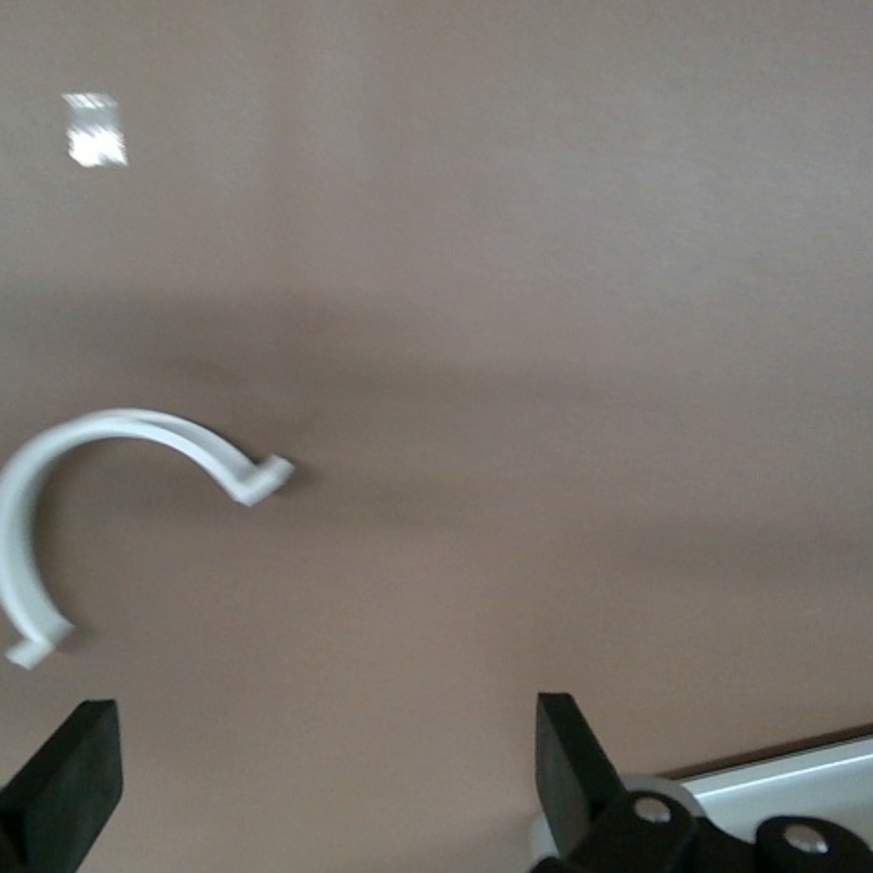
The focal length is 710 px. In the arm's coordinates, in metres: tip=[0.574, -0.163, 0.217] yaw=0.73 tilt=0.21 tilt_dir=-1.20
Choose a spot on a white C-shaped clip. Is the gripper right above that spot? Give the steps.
White C-shaped clip: pixel (10, 522)
Going straight down, the gripper lands at: (387, 443)
Offset right in the picture ≈ -0.209 m
Offset up in the picture ≈ -0.041 m
Picture right, in the arm's axes = (cos(yaw), sin(yaw)) = (cos(0.73), sin(0.73)) = (0.745, 0.667)
Picture up, in the arm's axes = (-sin(yaw), cos(yaw)) = (-0.667, 0.745)
Move = offset right × picture right + offset up × picture up = -0.209 × (0.745, 0.667) + (-0.041) × (-0.667, 0.745) = (-0.128, -0.170) m
Target = tip + move = (0.574, -0.163) + (-0.128, -0.170) = (0.446, -0.333) m
Length of the move = √((-0.128)² + (-0.170)²) = 0.213 m
Lined up (within 0.02 m)? 0.213 ≥ 0.02, so no
